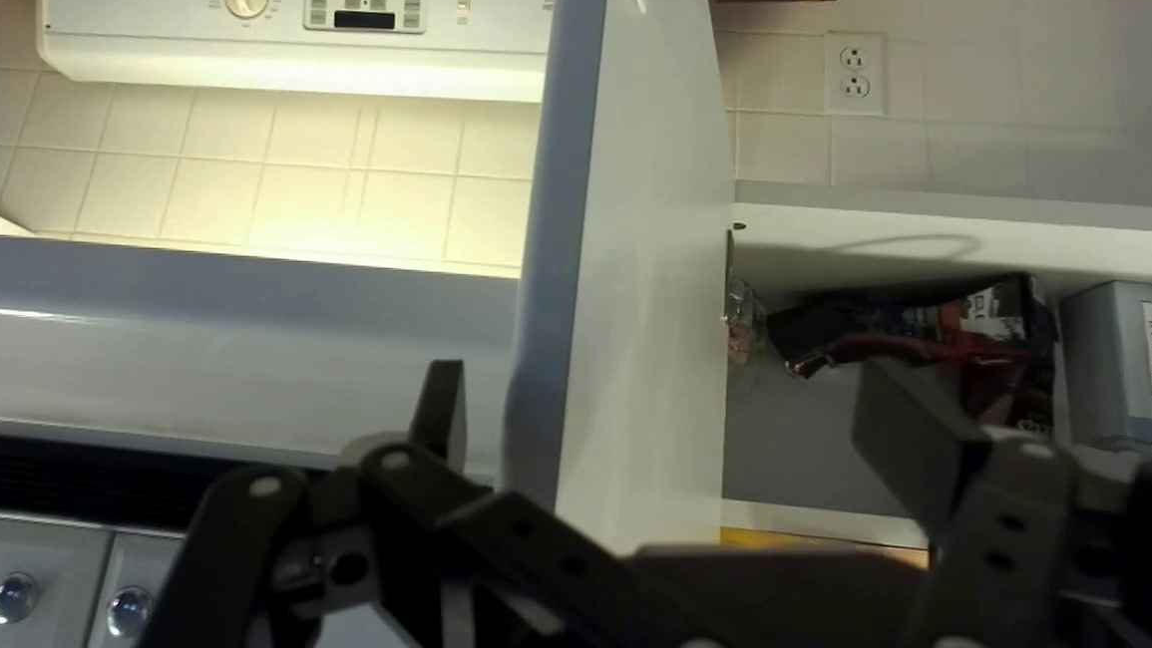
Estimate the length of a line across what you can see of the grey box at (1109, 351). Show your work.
Real size ≈ 13.1 cm
Edges: (1109, 282), (1109, 438)
Size in the image = 438 - 282 = 156 px
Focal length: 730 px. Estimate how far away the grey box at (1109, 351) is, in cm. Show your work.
Depth = focal length × real size / size in the image = 730 × 13.1 / 156 = 61.3 cm
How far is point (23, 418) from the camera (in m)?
0.493
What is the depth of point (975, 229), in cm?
55.0
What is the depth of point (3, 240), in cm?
36.8
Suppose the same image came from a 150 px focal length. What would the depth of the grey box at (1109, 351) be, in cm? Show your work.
Depth = focal length × real size / size in the image = 150 × 13.1 / 156 = 12.6 cm
